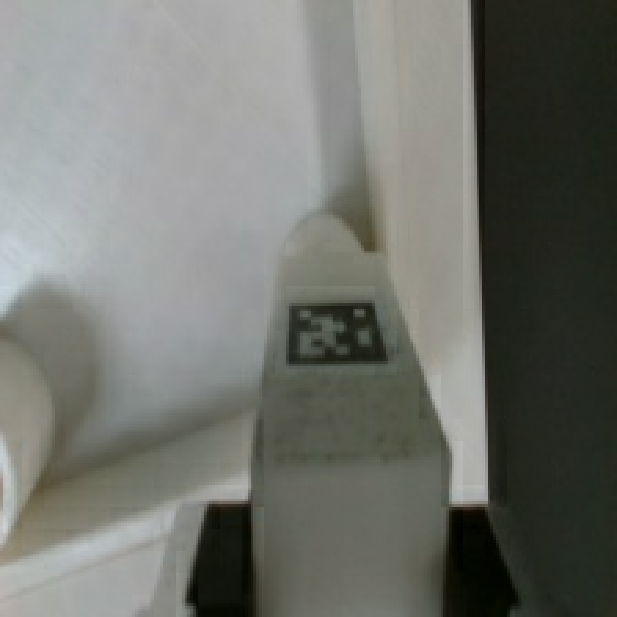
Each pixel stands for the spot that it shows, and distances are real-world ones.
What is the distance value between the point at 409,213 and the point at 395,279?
1.2 cm

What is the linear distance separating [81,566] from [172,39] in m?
0.099

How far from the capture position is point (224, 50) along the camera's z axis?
13.8 cm

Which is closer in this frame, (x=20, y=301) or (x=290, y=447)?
(x=290, y=447)

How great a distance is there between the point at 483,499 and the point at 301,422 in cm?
10.1

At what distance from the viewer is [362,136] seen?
146mm

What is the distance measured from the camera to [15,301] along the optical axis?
14.8 centimetres

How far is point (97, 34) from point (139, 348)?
0.059 metres

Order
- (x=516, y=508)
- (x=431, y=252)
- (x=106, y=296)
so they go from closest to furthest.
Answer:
(x=431, y=252), (x=106, y=296), (x=516, y=508)

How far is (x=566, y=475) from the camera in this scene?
17.8cm

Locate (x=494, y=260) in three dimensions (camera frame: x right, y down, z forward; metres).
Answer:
(0.066, -0.009, 0.159)

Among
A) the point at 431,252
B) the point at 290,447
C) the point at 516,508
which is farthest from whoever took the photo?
the point at 516,508

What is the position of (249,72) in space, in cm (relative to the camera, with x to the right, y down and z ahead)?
(-2.1, -4.2, 14.0)

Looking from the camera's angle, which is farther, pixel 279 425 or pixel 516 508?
pixel 516 508

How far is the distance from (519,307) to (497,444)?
33 millimetres

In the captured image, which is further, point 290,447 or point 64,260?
point 64,260

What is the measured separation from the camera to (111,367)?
6.08 inches

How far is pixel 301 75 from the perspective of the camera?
141mm

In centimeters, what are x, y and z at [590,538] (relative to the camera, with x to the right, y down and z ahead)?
(11.8, 5.6, 18.5)

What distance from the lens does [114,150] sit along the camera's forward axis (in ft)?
0.464

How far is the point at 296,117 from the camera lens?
0.143 metres

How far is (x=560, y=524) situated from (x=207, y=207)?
0.524ft

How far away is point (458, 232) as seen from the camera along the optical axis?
128 millimetres
